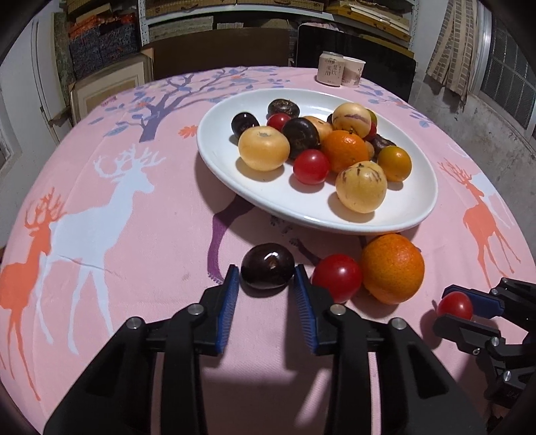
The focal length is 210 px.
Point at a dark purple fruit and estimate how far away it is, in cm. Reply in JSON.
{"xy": [267, 269], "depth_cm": 11.3}
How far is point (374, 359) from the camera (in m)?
0.10
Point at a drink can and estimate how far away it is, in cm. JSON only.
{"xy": [330, 70], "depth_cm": 38.5}
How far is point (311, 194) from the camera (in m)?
0.17
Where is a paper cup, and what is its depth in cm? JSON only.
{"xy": [353, 71], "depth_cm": 39.4}
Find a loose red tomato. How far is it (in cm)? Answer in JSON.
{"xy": [336, 277], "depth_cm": 10.5}
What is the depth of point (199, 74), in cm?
43.5
